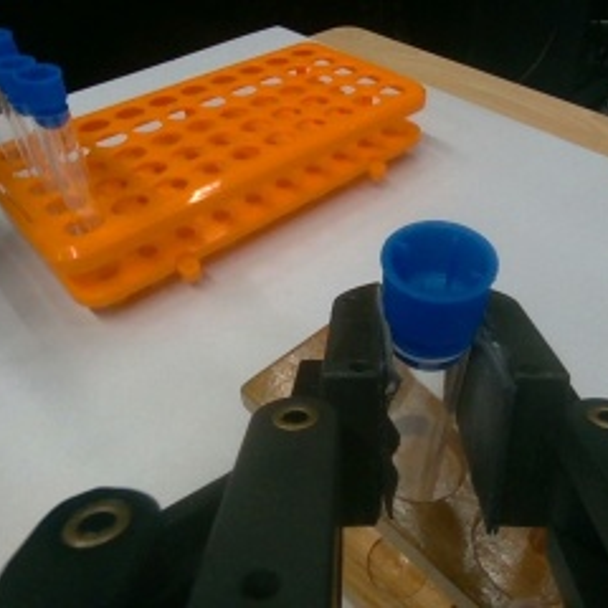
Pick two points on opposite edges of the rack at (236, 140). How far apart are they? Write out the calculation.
Physical span ≈ 23.8 cm
Opposite edges: (23, 236), (425, 103)
Span in the image = √((425 − 23)² + (236 − 103)²) = 423 px
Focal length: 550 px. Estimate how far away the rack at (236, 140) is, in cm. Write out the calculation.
Depth = focal length × physical span / span in the image = 550 × 23.8 / 423 = 30.9 cm
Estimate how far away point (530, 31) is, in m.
1.40
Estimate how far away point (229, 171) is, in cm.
28.3
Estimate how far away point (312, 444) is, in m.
0.06
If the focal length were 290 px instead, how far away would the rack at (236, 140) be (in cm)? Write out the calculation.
Depth = focal length × physical span / span in the image = 290 × 23.8 / 423 = 16.3 cm
